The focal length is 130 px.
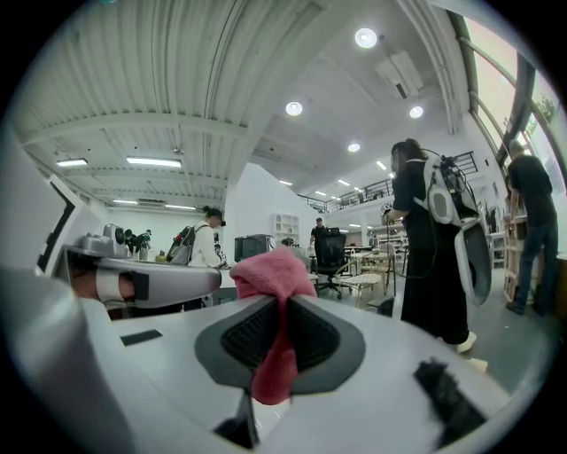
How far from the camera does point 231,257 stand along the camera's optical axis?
275.7cm

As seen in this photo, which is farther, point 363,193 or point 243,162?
point 363,193

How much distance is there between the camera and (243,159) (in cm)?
217.8

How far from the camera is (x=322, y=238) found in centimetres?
244.8

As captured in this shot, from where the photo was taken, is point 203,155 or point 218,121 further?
point 203,155

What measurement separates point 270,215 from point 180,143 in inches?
115.33

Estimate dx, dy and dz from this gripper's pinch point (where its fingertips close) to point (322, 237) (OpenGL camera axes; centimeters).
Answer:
(69.8, -11.5, -234.6)

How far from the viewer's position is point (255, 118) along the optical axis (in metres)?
1.379

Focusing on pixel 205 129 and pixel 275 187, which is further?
pixel 275 187

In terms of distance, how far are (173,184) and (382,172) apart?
8.553 metres

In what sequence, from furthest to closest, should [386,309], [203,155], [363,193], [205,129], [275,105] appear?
1. [363,193]
2. [203,155]
3. [205,129]
4. [275,105]
5. [386,309]

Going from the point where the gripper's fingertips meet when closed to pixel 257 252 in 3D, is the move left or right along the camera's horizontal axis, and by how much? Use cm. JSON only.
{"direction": "left", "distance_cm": 56.9}

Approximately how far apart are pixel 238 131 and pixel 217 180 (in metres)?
1.880

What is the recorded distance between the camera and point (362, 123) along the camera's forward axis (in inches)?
165.08

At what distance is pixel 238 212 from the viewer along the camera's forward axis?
338.0 cm

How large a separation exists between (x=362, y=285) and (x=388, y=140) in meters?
6.549

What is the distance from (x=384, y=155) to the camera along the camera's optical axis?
4.662 m

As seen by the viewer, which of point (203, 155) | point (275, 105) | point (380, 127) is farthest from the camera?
point (380, 127)

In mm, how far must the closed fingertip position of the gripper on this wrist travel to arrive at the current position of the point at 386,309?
321

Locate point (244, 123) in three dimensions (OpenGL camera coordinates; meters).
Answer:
(-0.616, 1.564, -1.648)

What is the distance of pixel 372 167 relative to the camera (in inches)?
218.11

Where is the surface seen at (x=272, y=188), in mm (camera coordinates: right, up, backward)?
(-461, 1336, -4345)

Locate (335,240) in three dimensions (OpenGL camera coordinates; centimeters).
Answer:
(88.4, -22.4, -231.0)

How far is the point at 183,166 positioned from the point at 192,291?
3.437 m

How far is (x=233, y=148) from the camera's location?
85.69 inches

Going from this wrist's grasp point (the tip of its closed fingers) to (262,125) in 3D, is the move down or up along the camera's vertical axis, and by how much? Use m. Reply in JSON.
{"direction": "up", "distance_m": 1.400}

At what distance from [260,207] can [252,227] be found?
0.684 m
